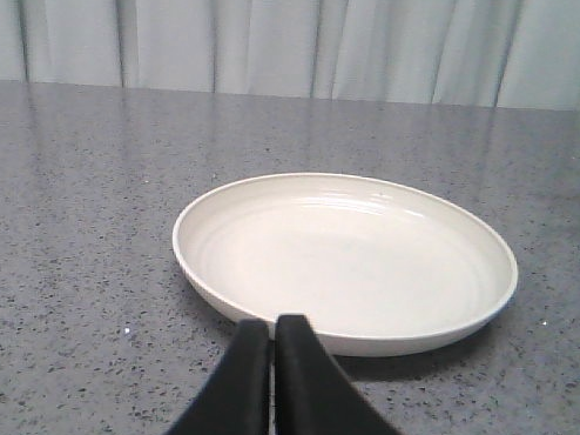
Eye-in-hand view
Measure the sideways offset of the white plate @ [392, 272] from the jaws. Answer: Right by 8 cm.
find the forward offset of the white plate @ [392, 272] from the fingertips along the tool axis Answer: Around 21 cm.
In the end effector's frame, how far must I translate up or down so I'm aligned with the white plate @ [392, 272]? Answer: Down by 9 cm.
